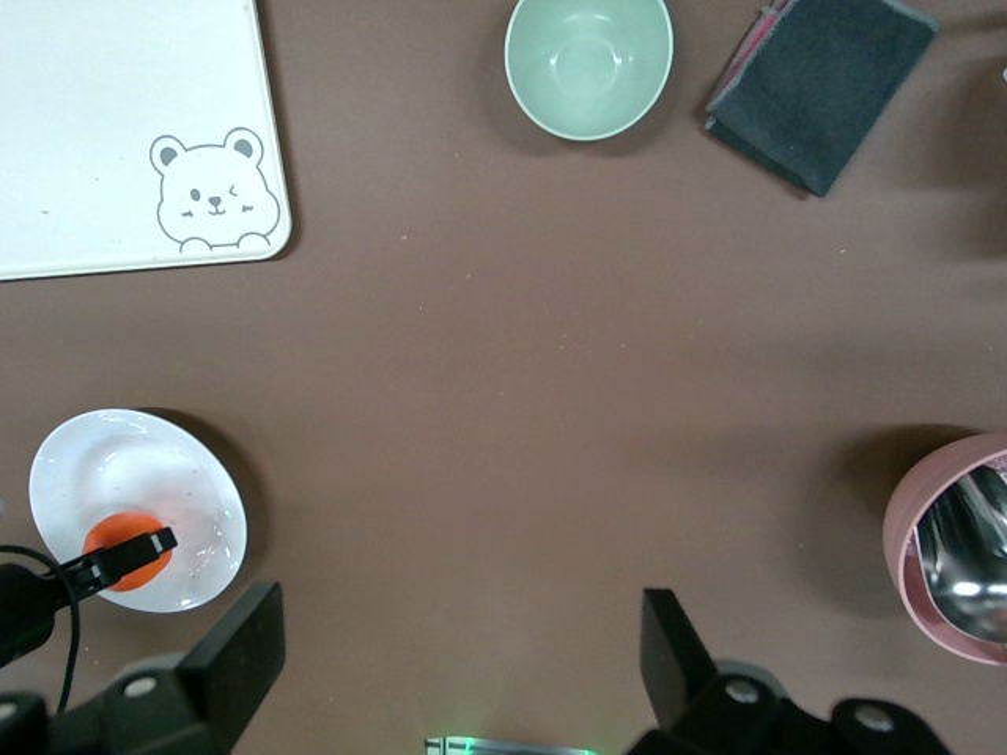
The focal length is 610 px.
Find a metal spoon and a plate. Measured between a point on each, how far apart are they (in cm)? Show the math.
Metal spoon: at (963, 530), depth ≈ 50.3 cm
Plate: at (110, 463), depth ≈ 61.7 cm
Offset in the image plane ≈ 78.7 cm
Depth offset = 61.7 − 50.3 = 11.4 cm
Distance = √(offset in the image plane² + depth offset²) = √(78.7² + 11.4²) = 79.5 cm
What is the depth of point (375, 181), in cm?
52.6
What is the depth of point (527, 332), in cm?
55.0
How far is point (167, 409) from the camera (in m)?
0.60
